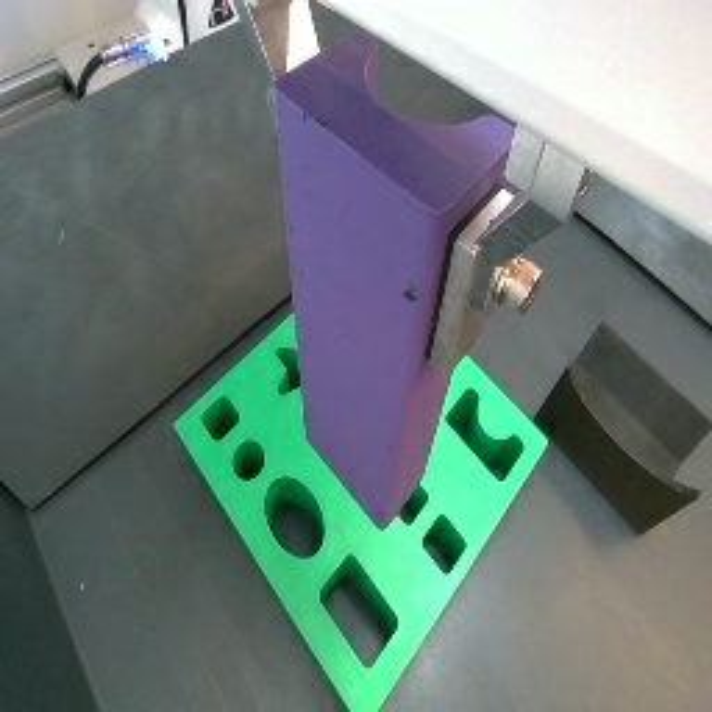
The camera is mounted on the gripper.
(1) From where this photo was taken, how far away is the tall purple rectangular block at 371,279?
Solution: 0.134 m.
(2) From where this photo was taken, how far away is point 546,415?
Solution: 0.424 m.
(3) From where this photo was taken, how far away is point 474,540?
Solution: 0.336 m.
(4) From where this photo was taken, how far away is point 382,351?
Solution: 0.148 m.
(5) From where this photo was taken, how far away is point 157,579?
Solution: 0.361 m.
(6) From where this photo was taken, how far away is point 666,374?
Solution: 0.468 m.
